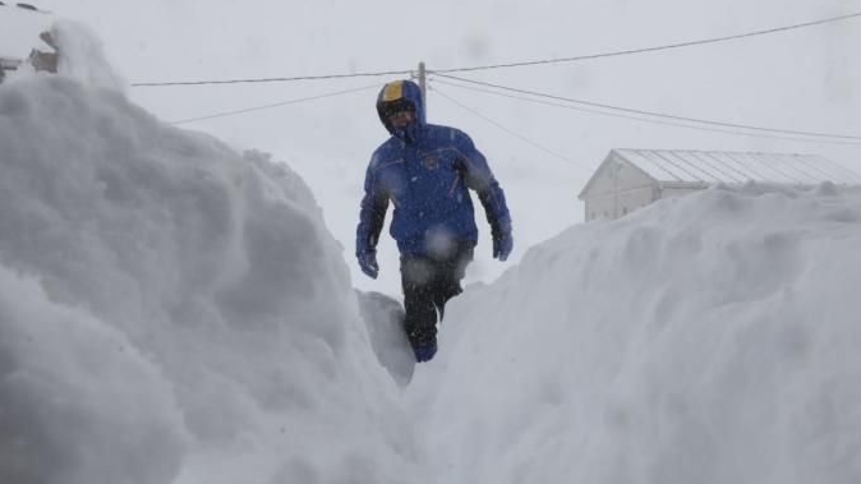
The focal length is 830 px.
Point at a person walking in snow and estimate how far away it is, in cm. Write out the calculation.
Location: (427, 210)
Edge pixels: (414, 82), (432, 355)
Size in the image = sqrt((432 - 414)^2 + (355 - 82)^2) = 274 px
Physical size ≈ 162.2 cm
Depth = focal length * physical size / size in the image = 830 * 162.2 / 274 = 491.3 cm
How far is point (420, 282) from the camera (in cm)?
497.0
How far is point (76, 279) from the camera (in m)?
1.850
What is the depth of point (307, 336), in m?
2.163
